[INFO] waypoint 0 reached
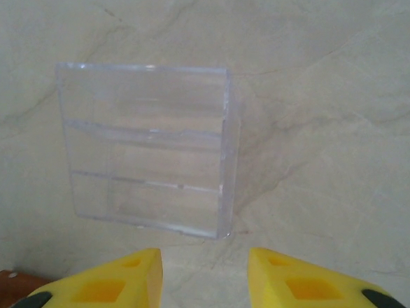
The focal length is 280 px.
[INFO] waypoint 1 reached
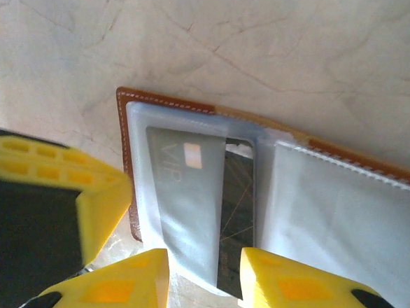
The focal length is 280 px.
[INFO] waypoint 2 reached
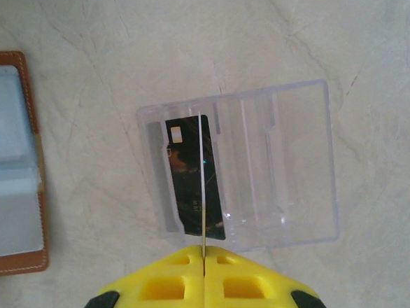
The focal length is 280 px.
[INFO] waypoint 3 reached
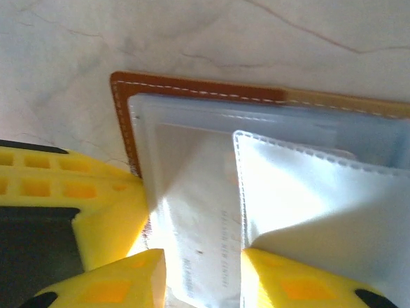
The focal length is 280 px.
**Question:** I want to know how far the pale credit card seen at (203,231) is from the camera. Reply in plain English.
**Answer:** About 0.10 metres from the camera.

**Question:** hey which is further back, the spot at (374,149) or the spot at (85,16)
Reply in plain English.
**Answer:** Looks like the spot at (85,16).

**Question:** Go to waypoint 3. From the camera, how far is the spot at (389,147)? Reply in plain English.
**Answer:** It's roughly 0.06 metres from the lens.

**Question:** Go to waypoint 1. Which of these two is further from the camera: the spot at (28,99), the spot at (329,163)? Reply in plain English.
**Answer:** The spot at (28,99), I'd say.

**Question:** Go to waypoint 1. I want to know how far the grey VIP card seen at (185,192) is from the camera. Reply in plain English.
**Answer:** Estimated at 0.13 metres.

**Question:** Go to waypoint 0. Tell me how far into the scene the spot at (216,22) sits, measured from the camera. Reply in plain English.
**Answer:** It's 0.20 metres away.

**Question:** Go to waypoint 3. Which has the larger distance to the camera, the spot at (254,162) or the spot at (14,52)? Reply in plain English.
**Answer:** It would be the spot at (14,52).

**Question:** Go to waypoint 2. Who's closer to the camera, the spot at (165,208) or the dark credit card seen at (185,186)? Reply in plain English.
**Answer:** Pretty sure it's the dark credit card seen at (185,186).

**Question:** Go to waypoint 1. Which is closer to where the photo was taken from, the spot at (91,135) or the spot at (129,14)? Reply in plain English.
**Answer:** Looks like the spot at (129,14).

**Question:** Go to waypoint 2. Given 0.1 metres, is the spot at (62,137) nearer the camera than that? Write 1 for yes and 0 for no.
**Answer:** 0

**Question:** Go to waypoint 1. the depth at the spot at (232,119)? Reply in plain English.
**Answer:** Estimated at 0.11 metres.

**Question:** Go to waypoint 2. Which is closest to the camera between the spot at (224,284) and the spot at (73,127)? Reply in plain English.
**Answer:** Should be the spot at (224,284).

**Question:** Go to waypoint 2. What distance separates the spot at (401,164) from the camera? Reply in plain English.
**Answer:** 0.25 metres.

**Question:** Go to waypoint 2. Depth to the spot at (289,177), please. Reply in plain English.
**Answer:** Depth: 0.24 metres.

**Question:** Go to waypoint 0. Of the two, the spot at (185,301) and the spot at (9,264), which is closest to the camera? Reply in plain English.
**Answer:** Should be the spot at (185,301).

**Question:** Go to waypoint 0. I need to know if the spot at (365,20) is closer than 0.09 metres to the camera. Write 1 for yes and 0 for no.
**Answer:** 0

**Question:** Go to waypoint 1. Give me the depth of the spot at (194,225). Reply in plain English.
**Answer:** 0.13 metres or so.

